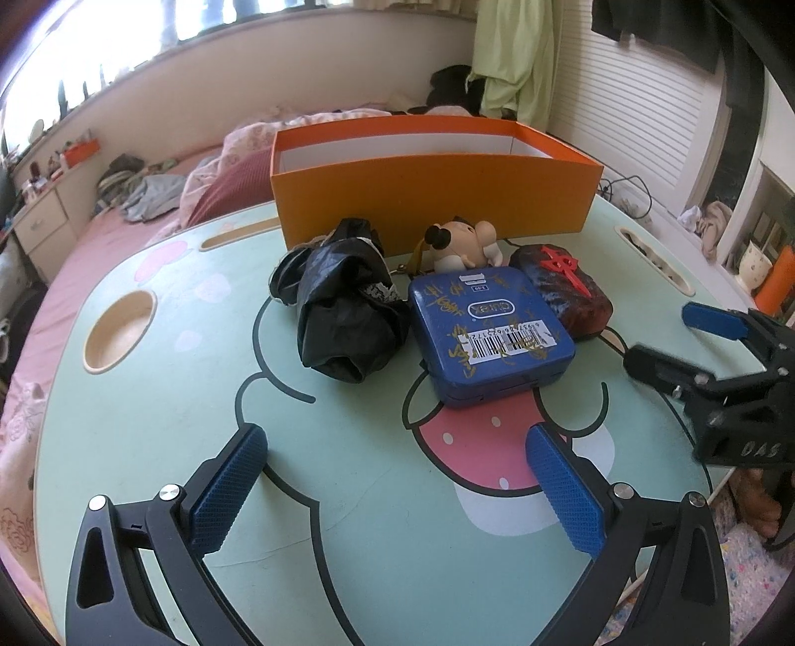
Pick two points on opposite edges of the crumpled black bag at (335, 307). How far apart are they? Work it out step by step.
Actual size ≈ 4.4 cm
Edges: (297, 325), (392, 282)
Size in pixels = √((392 − 297)² + (325 − 282)²) = 104 px
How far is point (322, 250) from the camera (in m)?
0.129
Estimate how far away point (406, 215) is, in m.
0.168
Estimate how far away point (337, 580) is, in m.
0.080
